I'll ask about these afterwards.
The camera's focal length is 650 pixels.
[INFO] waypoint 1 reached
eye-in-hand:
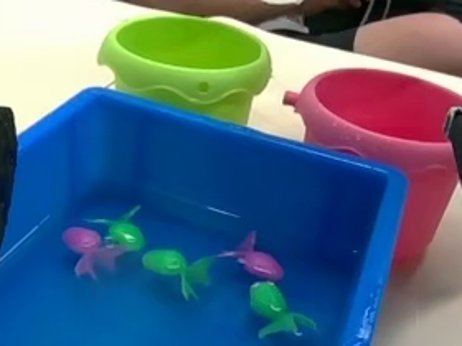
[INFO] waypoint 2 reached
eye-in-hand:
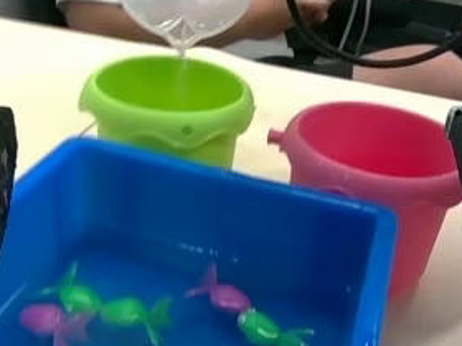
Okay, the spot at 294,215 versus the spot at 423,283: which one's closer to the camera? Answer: spot at 294,215
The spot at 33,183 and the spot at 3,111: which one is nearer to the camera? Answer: spot at 3,111
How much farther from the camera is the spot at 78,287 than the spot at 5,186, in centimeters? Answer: 24.5
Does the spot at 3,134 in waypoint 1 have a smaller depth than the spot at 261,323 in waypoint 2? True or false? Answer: True
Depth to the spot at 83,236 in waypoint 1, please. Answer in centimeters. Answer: 35.0
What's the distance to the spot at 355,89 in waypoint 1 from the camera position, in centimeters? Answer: 40.9
